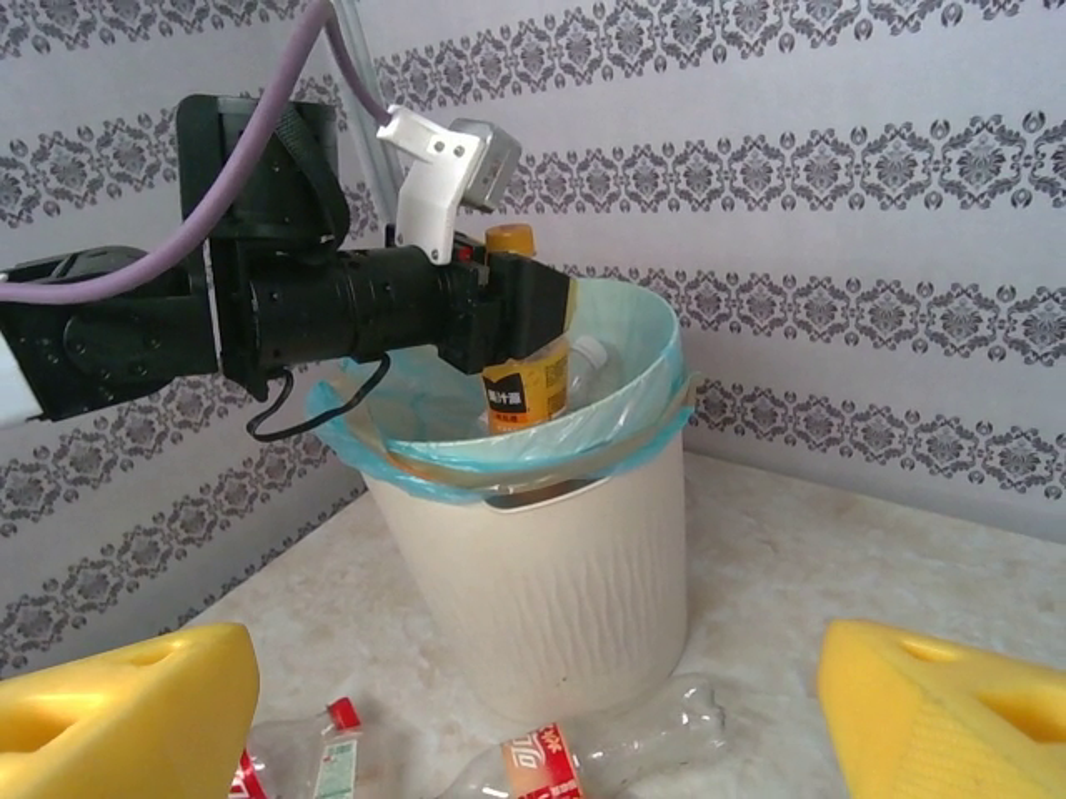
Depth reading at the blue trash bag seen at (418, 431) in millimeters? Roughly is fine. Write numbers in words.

five hundred forty-three millimetres

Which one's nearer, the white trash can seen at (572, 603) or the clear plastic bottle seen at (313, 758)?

the white trash can

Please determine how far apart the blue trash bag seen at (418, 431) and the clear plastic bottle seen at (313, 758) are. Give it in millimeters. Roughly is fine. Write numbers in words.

two hundred eighty-one millimetres

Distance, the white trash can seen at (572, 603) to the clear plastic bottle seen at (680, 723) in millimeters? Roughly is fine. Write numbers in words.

one hundred forty-four millimetres

